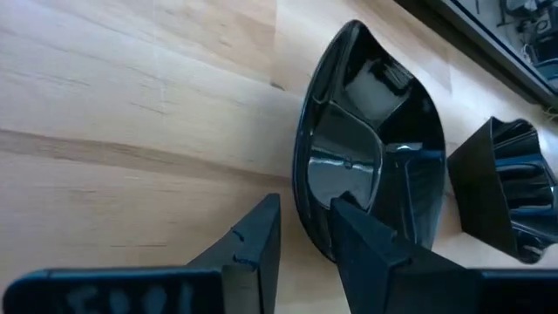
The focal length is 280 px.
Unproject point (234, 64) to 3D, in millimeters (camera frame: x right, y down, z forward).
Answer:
(-19, -39, 114)

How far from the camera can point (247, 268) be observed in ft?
0.187

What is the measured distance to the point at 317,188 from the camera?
11.9 cm

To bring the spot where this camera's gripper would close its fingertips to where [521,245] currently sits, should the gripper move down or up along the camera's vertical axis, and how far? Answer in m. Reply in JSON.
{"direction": "down", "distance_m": 0.033}

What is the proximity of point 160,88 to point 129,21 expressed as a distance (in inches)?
0.96

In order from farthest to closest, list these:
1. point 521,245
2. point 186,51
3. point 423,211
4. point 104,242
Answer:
point 521,245 → point 423,211 → point 186,51 → point 104,242

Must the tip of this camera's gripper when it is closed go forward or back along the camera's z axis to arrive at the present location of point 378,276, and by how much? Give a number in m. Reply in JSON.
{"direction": "back", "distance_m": 0.044}

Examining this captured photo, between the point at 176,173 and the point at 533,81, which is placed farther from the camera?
the point at 533,81

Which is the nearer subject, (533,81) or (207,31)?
(207,31)

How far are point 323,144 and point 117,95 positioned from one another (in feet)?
0.257

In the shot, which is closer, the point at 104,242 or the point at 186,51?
the point at 104,242

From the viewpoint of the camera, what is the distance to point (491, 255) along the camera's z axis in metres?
0.211

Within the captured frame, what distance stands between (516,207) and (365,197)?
0.155 m

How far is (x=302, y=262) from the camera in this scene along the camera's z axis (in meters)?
0.116

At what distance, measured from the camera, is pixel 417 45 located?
0.201m

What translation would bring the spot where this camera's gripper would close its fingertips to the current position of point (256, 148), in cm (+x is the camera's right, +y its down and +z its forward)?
(-2.0, -2.3, 0.4)

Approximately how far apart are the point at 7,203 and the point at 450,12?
26.5cm

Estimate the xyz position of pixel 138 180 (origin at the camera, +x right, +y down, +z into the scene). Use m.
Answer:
(-0.045, 0.007, 0.087)

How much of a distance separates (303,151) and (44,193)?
0.246 ft

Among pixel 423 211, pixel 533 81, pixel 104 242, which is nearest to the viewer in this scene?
pixel 104 242

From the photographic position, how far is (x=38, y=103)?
7.7 cm

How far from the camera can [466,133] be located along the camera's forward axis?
222 millimetres

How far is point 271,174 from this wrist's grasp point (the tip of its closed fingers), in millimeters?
20

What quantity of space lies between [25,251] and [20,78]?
0.046 metres

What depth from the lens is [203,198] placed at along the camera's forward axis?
0.098m

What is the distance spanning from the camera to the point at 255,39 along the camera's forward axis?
122 millimetres

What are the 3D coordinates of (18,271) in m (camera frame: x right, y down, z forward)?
(-0.065, 0.028, 0.069)
